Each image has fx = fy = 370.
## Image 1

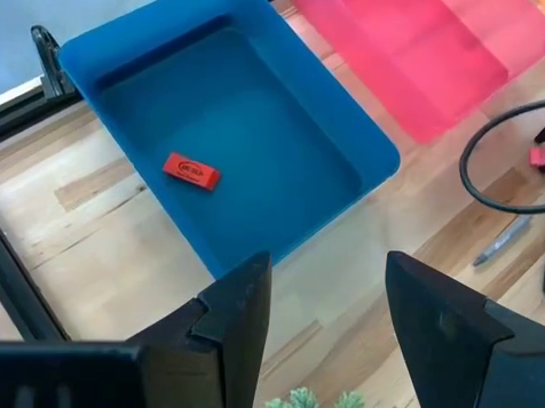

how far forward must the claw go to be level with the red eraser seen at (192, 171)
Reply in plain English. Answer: 24.1 cm.
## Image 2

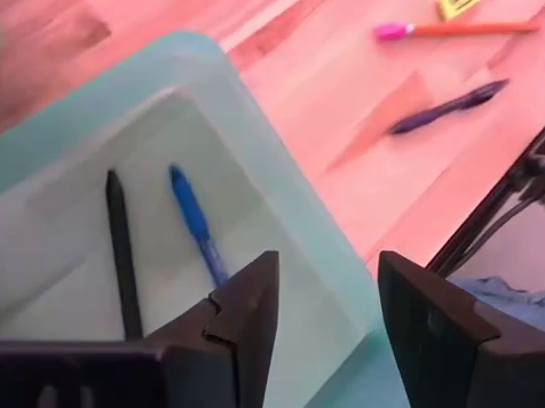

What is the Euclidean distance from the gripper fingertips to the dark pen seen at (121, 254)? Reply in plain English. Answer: Around 16.3 cm to the dark pen seen at (121, 254).
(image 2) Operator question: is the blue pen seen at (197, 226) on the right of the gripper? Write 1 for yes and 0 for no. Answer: 0
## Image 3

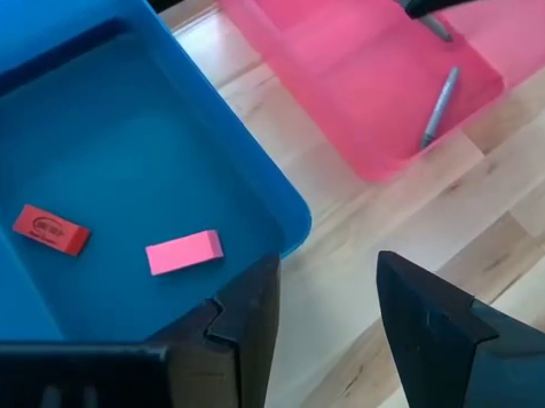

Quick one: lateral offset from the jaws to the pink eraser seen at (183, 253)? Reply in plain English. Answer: Looks like 9.4 cm left.
